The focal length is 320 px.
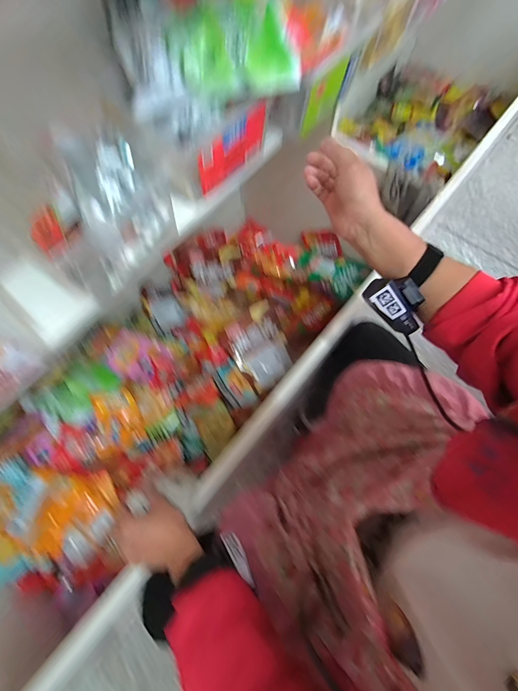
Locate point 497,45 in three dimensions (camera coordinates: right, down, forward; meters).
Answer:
(1.016, -1.280, 1.349)

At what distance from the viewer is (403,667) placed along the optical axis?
0.202 metres

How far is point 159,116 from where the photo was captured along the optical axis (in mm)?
426

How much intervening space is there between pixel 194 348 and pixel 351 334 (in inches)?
19.14

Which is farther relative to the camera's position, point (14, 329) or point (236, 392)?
point (236, 392)

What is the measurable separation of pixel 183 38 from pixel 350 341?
0.645 meters

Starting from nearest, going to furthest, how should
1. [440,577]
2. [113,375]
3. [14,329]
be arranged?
[440,577], [14,329], [113,375]

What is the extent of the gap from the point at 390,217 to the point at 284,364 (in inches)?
21.91

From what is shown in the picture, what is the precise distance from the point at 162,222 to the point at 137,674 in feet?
3.877

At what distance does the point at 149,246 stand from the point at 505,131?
207.3cm

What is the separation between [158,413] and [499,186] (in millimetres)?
1755

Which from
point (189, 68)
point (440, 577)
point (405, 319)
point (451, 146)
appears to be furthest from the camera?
point (451, 146)

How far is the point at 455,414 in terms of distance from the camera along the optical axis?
1.570 ft

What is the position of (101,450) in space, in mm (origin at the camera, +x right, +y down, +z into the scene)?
(-391, 261, 785)

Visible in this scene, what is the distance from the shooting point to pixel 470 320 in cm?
31.8

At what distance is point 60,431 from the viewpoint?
0.775 m

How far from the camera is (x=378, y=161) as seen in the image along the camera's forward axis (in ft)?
2.344

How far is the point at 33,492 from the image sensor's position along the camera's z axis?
0.690m

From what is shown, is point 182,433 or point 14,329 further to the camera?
point 182,433

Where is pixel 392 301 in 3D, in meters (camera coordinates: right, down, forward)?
(0.147, -0.049, 0.348)

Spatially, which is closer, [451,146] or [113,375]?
[113,375]

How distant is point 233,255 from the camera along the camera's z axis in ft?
3.101

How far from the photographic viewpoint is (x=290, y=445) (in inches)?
40.59
